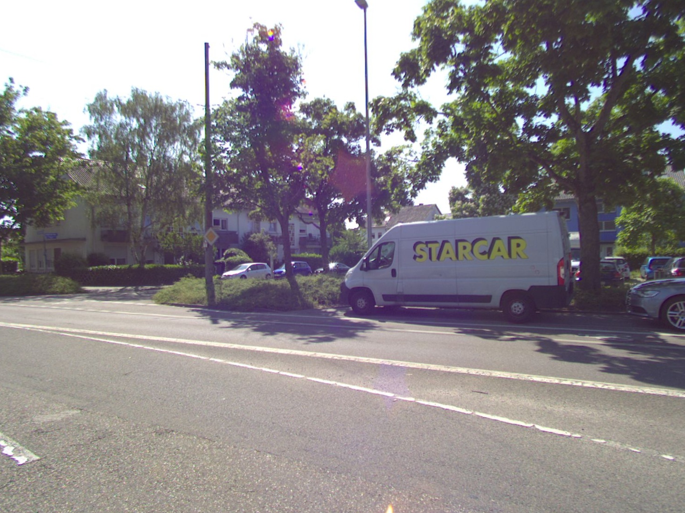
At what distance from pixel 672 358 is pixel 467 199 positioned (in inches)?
1203

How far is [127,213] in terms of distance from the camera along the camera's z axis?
30932 mm

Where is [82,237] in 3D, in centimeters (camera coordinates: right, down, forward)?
(-1962, -140, 3395)

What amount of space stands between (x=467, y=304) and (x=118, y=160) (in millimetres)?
29677

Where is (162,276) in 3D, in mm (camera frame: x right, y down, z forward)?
(-12421, 1334, 31310)

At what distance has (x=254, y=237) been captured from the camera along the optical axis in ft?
142

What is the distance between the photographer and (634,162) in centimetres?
1216

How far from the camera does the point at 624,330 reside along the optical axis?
9.91 m

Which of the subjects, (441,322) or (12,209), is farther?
(12,209)

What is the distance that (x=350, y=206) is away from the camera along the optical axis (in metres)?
24.9

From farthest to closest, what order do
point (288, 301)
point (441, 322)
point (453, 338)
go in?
point (288, 301), point (441, 322), point (453, 338)

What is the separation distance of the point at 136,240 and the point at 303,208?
16.1 m

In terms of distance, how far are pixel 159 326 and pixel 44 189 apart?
20.2 m

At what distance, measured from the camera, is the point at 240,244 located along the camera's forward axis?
151ft

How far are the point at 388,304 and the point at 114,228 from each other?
23128 mm

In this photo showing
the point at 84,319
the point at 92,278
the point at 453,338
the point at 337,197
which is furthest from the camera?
the point at 92,278

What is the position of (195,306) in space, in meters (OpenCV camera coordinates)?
(-5.20, 1.71, 16.06)

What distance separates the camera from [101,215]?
1139 inches

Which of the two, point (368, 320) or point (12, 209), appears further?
point (12, 209)

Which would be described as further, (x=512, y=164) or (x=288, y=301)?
(x=288, y=301)

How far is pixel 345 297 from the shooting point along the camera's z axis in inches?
513

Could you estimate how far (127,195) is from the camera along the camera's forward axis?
3061cm

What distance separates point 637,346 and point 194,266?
32.3 m
